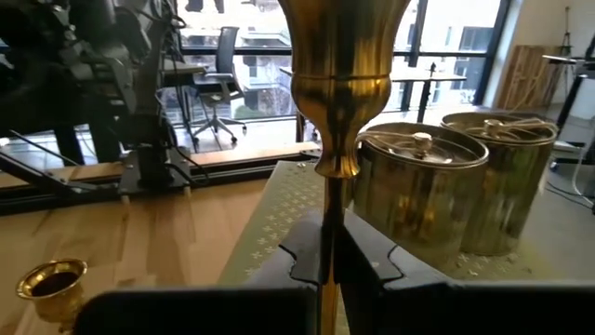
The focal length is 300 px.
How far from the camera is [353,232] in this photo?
0.08m

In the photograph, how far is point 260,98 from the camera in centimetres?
351.3

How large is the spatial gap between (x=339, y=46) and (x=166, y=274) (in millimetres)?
414

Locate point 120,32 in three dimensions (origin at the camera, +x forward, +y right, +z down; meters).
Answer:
(0.383, -0.235, -0.174)

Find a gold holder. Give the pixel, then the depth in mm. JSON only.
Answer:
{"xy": [342, 84], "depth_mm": 76}

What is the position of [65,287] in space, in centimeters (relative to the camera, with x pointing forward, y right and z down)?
(18.3, -14.6, 7.3)

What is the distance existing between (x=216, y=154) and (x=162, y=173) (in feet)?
0.59

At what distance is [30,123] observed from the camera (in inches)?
11.18

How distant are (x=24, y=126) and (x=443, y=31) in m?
4.95

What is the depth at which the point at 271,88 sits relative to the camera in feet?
11.51

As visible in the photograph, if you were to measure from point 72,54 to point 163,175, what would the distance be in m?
0.31

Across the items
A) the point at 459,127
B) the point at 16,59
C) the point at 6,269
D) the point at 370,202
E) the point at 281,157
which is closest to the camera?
the point at 370,202

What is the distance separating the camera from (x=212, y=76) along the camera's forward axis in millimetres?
2914

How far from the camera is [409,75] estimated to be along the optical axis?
2753 millimetres

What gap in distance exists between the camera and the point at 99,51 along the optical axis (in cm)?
35.2

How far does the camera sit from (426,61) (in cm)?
433.3

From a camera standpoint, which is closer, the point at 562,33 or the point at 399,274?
the point at 399,274

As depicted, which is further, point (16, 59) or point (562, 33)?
point (562, 33)
